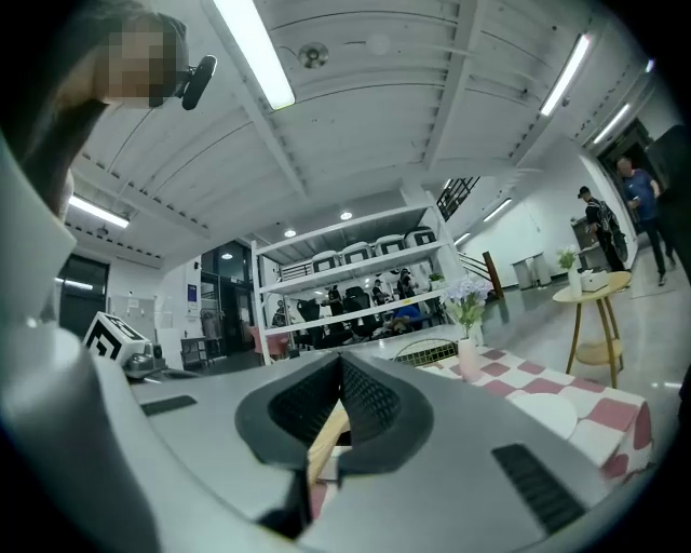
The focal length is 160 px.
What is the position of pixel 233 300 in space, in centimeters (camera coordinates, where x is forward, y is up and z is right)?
(507.6, -95.4, -386.3)

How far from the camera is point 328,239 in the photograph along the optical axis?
1.740m

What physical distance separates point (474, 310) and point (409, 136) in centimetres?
231.9

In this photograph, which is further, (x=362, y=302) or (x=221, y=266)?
(x=221, y=266)

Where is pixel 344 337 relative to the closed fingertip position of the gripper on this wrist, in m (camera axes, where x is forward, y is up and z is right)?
(2.179, -0.877, 0.025)

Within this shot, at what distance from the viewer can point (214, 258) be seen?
4.625 m

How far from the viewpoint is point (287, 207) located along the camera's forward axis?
2.329 m

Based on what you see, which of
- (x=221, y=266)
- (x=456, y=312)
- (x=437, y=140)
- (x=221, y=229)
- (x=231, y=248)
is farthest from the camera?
(x=231, y=248)

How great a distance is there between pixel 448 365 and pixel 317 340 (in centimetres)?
203.5

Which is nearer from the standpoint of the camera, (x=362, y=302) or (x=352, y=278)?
(x=352, y=278)

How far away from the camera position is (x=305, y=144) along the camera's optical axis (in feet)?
5.124

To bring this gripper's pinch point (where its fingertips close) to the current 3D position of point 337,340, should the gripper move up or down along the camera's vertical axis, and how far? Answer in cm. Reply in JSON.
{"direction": "down", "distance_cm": 92.2}

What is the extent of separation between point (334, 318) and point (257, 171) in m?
1.981

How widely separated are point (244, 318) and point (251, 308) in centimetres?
56.3

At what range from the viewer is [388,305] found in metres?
1.329

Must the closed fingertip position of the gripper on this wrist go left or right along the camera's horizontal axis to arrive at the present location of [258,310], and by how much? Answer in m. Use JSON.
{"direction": "left", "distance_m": 0.835}

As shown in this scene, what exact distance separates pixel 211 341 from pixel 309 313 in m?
3.463

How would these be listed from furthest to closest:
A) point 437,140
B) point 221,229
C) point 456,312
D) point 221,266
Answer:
point 221,266, point 221,229, point 437,140, point 456,312

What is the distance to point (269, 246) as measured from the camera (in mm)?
1634

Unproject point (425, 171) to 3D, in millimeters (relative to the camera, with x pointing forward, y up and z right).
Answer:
(2067, 1541, 1235)

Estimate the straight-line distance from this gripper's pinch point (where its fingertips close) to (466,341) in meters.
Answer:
0.455

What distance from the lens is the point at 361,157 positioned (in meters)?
1.915

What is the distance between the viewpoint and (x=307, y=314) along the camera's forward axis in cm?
246.4

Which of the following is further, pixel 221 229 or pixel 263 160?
pixel 221 229

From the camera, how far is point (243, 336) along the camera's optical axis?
497.7 centimetres

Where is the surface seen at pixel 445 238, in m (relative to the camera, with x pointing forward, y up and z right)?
(1.397, 0.340, 0.971)

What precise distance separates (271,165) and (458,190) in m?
4.805
